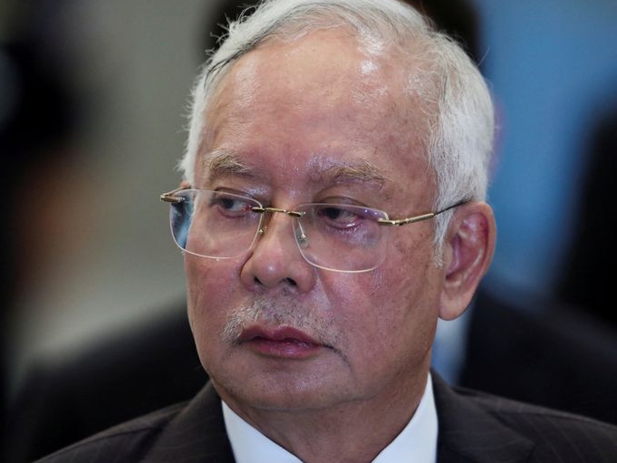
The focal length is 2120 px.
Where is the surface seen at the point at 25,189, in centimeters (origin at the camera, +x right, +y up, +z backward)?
(-95, 14, -713)

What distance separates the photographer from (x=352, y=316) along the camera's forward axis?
4798 mm

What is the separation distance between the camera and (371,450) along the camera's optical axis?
17.1ft

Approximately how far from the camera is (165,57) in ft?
23.9

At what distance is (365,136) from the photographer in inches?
193

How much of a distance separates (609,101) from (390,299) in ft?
8.41

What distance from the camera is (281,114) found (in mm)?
4882

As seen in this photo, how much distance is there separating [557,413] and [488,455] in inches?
23.5

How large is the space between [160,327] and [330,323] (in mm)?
2573

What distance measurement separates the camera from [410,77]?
17.0 feet

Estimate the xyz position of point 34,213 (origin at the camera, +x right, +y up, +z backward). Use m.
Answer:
(-0.93, 0.06, -7.18)

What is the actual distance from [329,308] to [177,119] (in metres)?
2.63

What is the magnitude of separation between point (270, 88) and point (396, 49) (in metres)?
0.40

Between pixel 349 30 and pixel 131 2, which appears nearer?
pixel 349 30

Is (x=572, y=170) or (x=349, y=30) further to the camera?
(x=572, y=170)

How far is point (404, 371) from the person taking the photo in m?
5.11

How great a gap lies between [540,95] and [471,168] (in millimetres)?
1919

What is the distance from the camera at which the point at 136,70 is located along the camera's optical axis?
725 centimetres

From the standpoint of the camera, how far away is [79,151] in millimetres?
7187

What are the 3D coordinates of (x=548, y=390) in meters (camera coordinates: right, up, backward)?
(0.84, -0.56, -7.45)

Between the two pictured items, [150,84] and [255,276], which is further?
[150,84]
